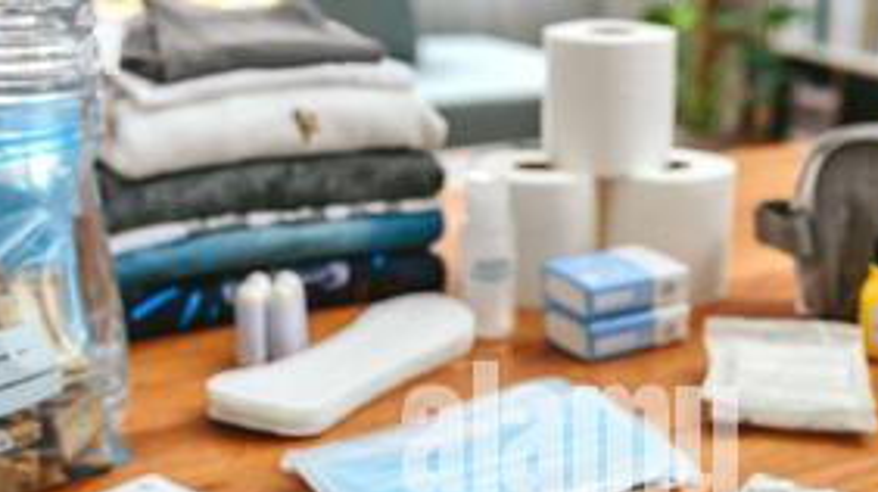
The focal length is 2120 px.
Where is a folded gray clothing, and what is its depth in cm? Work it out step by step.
Pixel: (269, 188)
Endpoints: (104, 200), (443, 172)
Span in pixels = √((443 − 104)² + (200 − 172)²) = 340 px
Real span ≈ 19.5 cm
Distance from the camera = focal length × real span / span in pixels = 2120 × 19.5 / 340 = 121.6 cm
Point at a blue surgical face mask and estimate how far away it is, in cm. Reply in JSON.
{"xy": [493, 468], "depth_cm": 104.8}
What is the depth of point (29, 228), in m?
1.032
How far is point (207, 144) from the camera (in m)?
1.191
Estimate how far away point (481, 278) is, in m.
1.225
